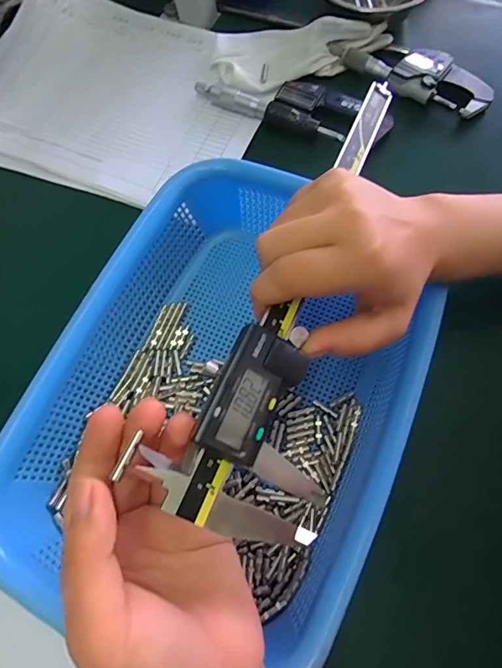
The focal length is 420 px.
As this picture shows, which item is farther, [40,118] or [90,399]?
[40,118]

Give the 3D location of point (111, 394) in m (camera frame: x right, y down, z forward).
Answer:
(-0.102, 0.043, 0.325)

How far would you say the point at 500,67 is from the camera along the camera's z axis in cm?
39.2

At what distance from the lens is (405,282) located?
8.28 inches

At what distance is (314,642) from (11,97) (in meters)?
0.511

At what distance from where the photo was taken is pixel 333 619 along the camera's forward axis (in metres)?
0.218

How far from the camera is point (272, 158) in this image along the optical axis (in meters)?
0.420

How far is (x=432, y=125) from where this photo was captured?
15.28 inches

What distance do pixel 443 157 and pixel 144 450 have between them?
0.408 metres

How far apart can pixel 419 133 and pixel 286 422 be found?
31.2 cm

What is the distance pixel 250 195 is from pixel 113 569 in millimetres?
246

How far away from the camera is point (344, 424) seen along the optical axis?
0.304m

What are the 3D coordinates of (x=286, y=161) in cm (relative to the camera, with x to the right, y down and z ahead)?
(3.7, -17.6, 41.7)

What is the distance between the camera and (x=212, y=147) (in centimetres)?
38.5

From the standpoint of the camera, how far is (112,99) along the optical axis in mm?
414

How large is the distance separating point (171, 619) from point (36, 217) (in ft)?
1.576

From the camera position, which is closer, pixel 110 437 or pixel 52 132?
pixel 110 437

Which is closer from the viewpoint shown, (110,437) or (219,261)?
(110,437)

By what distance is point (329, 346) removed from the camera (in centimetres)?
21.0

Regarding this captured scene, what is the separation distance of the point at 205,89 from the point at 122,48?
115 millimetres

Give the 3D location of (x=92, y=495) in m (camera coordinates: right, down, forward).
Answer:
(-0.059, 0.060, 0.169)

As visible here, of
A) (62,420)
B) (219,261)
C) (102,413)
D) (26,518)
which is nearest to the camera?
(102,413)

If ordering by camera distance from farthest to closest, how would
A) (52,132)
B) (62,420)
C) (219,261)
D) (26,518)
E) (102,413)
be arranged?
(52,132), (219,261), (62,420), (26,518), (102,413)
